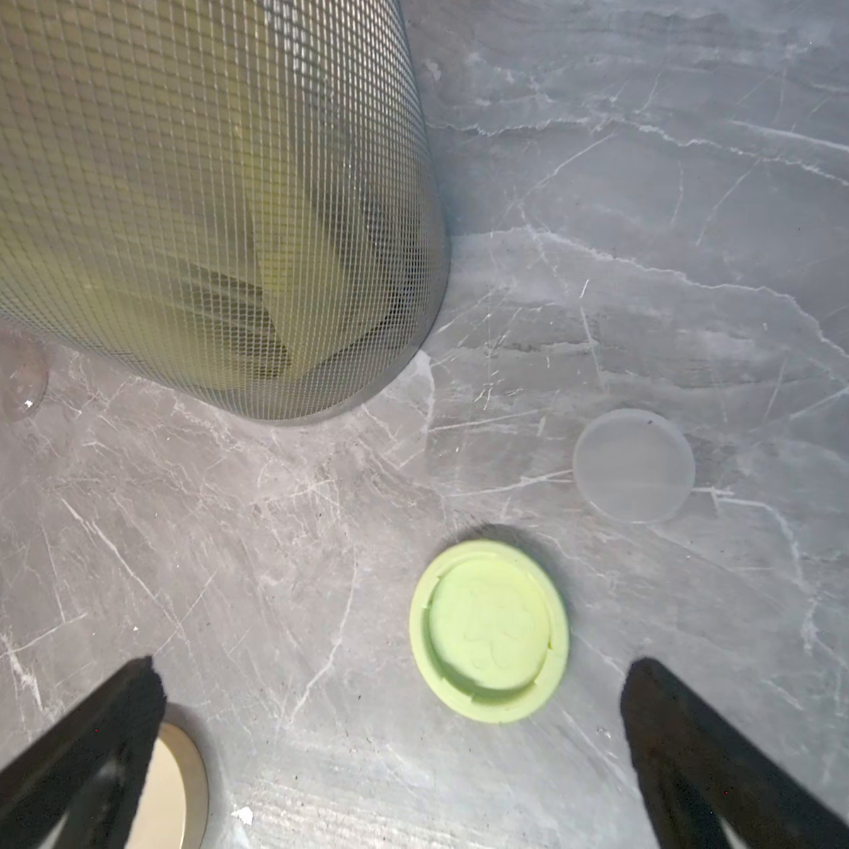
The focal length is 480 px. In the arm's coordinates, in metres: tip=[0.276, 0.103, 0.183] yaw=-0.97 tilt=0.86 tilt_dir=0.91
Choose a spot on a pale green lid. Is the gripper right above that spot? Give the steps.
Pale green lid: at (488, 634)
Spot straight below the gripper: (501, 631)
Error right in the picture ~ -0.007 m
Error up in the picture ~ -0.003 m
Picture right, in the arm's axes = (cos(yaw), sin(yaw)) = (cos(-0.97), sin(-0.97)) = (0.565, -0.825)
Picture up, in the arm's axes = (-sin(yaw), cos(yaw)) = (0.825, 0.565)
Move = error right * picture right + error up * picture up = -0.007 * (0.565, -0.825) + (-0.003) * (0.825, 0.565) = (-0.006, 0.004) m
New position = tip + move = (0.276, 0.103) + (-0.006, 0.004) = (0.270, 0.107) m
Length of the move = sqrt((-0.006)**2 + 0.004**2) = 0.007 m
Lined up (within 0.02 m)? 0.007 < 0.02, so yes
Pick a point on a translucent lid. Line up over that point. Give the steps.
Translucent lid: at (633, 465)
Spot straight below the gripper: (501, 631)
Error right in the picture ~ 0.073 m
Error up in the picture ~ 0.074 m
Picture right, in the arm's axes = (cos(yaw), sin(yaw)) = (cos(-0.97), sin(-0.97)) = (0.565, -0.825)
Picture up, in the arm's axes = (-sin(yaw), cos(yaw)) = (0.825, 0.565)
Move = error right * picture right + error up * picture up = 0.073 * (0.565, -0.825) + 0.074 * (0.825, 0.565) = (0.102, -0.018) m
New position = tip + move = (0.276, 0.103) + (0.102, -0.018) = (0.378, 0.085) m
Length of the move = sqrt(0.102**2 + (-0.018)**2) = 0.104 m
Already lined up (within 0.02 m)? 0.104 >= 0.02, so no
